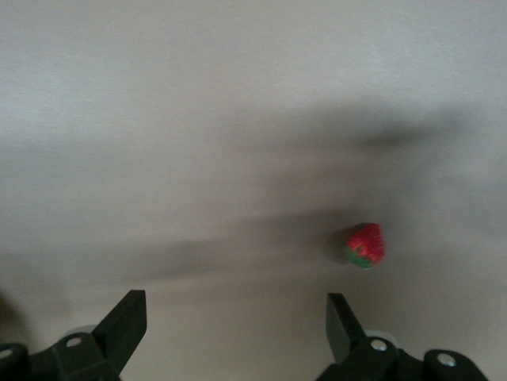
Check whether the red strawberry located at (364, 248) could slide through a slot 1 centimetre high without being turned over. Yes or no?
No.
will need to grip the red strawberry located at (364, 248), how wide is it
3.0 centimetres.
